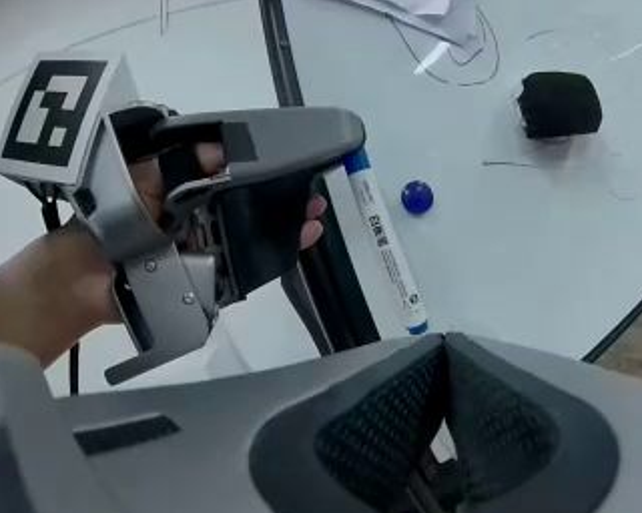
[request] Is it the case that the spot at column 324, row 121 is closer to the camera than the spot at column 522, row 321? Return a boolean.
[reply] True
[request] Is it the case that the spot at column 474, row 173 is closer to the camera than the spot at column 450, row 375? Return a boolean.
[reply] False
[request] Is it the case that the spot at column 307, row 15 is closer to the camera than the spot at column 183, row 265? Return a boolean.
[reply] False
